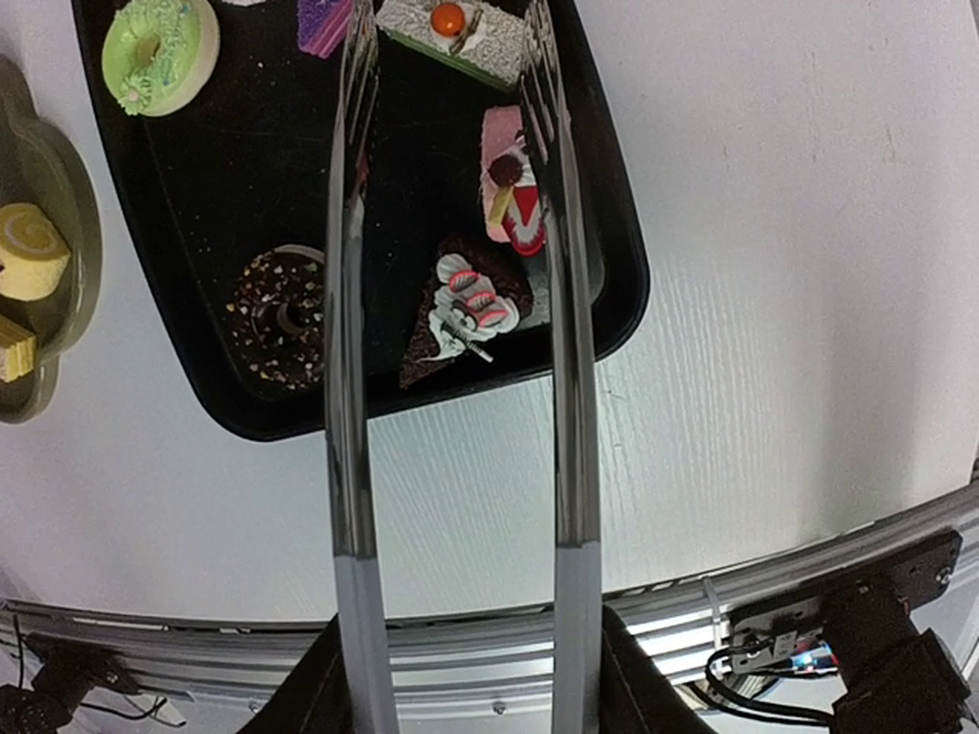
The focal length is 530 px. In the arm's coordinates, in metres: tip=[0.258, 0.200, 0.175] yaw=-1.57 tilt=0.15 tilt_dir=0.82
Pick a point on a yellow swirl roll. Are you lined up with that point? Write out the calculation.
Yellow swirl roll: at (35, 253)
Going straight down, the gripper lands at: (512, 357)
Offset right in the image ≈ -0.278 m
Offset up in the image ≈ 0.068 m
Image right, in the arm's axes = (cos(yaw), sin(yaw)) = (cos(-1.57), sin(-1.57)) = (0.001, -1.000)
Image up, in the arm's axes = (-sin(yaw), cos(yaw)) = (1.000, 0.001)
Move = offset right × image right + offset up × image up = -0.278 × (0.001, -1.000) + 0.068 × (1.000, 0.001) = (0.068, 0.278) m
Goal = tip + move = (0.258, 0.200) + (0.068, 0.278) = (0.326, 0.478) m
Distance to move = √(0.068² + 0.278²) = 0.286 m
Lined up (within 0.02 m)? 0.286 ≥ 0.02, so no
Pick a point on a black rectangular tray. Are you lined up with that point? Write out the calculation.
Black rectangular tray: at (219, 179)
Going straight down, the gripper lands at: (512, 357)
Offset right in the image ≈ -0.151 m
Offset up in the image ≈ 0.091 m
Image right, in the arm's axes = (cos(yaw), sin(yaw)) = (cos(-1.57), sin(-1.57)) = (0.001, -1.000)
Image up, in the arm's axes = (-sin(yaw), cos(yaw)) = (1.000, 0.001)
Move = offset right × image right + offset up × image up = -0.151 × (0.001, -1.000) + 0.091 × (1.000, 0.001) = (0.091, 0.151) m
Goal = tip + move = (0.258, 0.200) + (0.091, 0.151) = (0.349, 0.351) m
Distance to move = √(0.091² + 0.151²) = 0.176 m
Lined up (within 0.02 m)? 0.176 ≥ 0.02, so no
